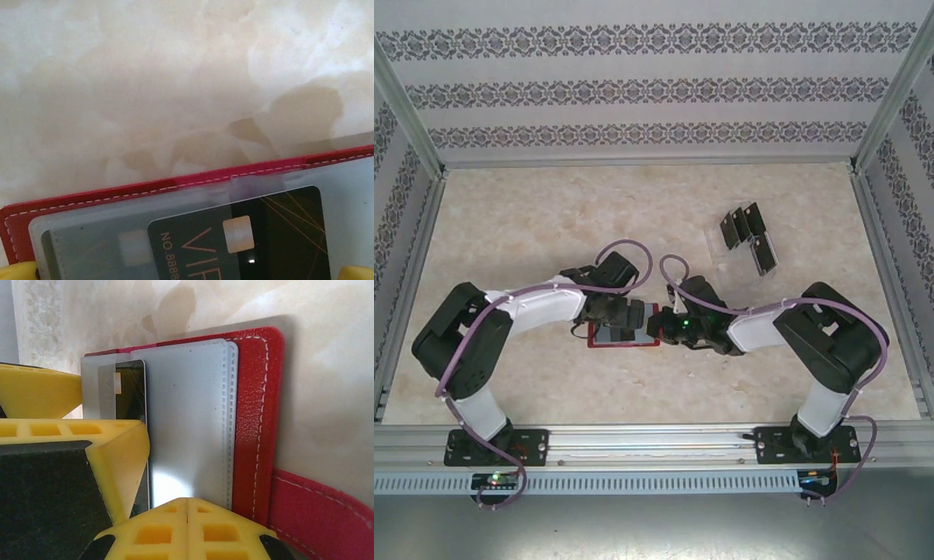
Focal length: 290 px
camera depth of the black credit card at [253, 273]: 9.0 cm
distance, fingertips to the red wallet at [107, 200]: 3.7 cm
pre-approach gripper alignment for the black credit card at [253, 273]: 1.9 cm to the right, 0.4 cm up
